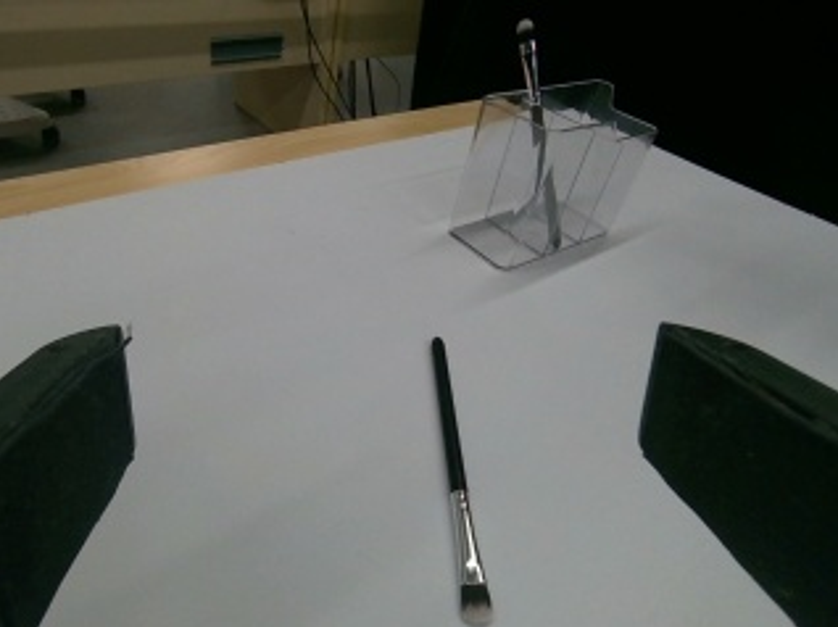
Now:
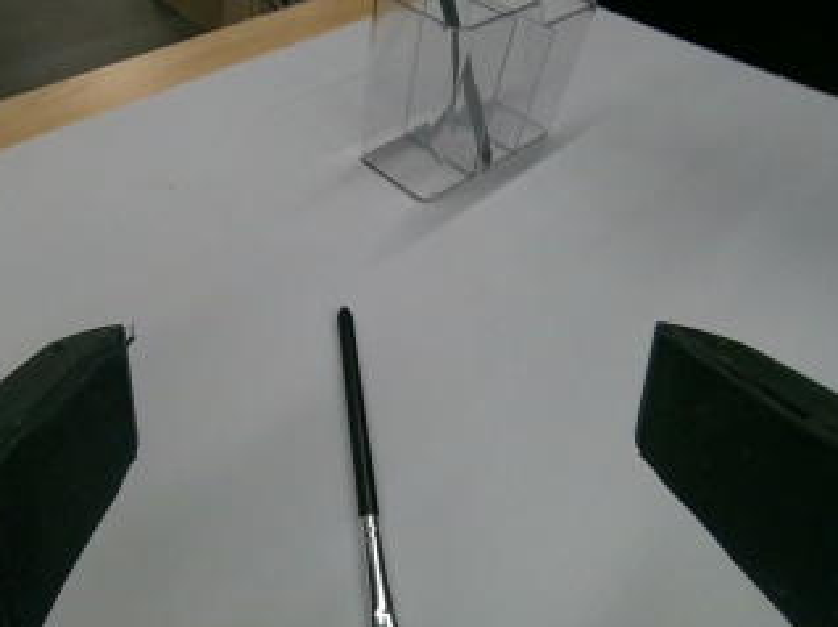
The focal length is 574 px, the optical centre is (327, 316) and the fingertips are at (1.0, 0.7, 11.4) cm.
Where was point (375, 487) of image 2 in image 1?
[464, 471]
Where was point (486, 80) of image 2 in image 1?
[562, 184]
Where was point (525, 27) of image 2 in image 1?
[599, 142]
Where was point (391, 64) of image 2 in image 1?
[482, 164]
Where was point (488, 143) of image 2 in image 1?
[559, 233]
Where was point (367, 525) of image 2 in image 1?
[458, 498]
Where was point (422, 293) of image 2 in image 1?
[503, 338]
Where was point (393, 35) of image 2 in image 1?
[487, 143]
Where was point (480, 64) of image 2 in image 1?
[559, 171]
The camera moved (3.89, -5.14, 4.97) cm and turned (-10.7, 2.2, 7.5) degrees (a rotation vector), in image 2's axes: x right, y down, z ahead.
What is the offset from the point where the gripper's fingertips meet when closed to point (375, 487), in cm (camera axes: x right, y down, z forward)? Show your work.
In image 1: (464, 471)
Lens distortion: small
Without the rotation = (464, 471) rotated by (10.7, -2.2, -7.5) degrees = (449, 343)
Disparity in y = 343 - 487 = -144 px
Pixels from centre = 343 - 316 = 27 px
Depth = (focal length × move down - pixels from centre × move ahead) / disparity = (574 × (-5.14) - 27 × 4.97) / (-144) = (-2950.36 - 134.19) / (-144) = -3084.55 / (-144) = 21.4 cm
Right of the camera = (x - centre x) × depth / focal length = (375 - 327) × 21.4 / 574 = 1.8 cm
Down from the camera = (y - centre y) × depth / focal length = (487 - 316) × 21.4 / 574 = 6.4 cm
Offset = (right, down, depth) - fingertips = (1.8, 6.4, 21.4) - (1.0, 0.7, 11.4) = (0.8, 5.7, 10.0) cm
Is that point where the fingertips would close? no
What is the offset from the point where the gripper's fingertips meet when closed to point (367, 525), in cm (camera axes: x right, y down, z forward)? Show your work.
In image 1: (458, 498)
Lens distortion: small
Without the rotation = (458, 498) rotated by (10.7, -2.2, -7.5) degrees = (445, 369)
Disparity in y = 369 - 525 = -156 px
Pixels from centre = 369 - 316 = 53 px
Depth = (focal length × move down - pixels from centre × move ahead) / disparity = (574 × (-5.14) - 53 × 4.97) / (-156) = (-2950.36 - 263.41) / (-156) = -3213.77 / (-156) = 20.6 cm
Right of the camera = (x - centre x) × depth / focal length = (367 - 327) × 20.6 / 574 = 1.4 cm
Down from the camera = (y - centre y) × depth / focal length = (525 - 316) × 20.6 / 574 = 7.5 cm
Offset = (right, down, depth) - fingertips = (1.4, 7.5, 20.6) - (1.0, 0.7, 11.4) = (0.4, 6.8, 9.2) cm
Is that point where the fingertips would close? no
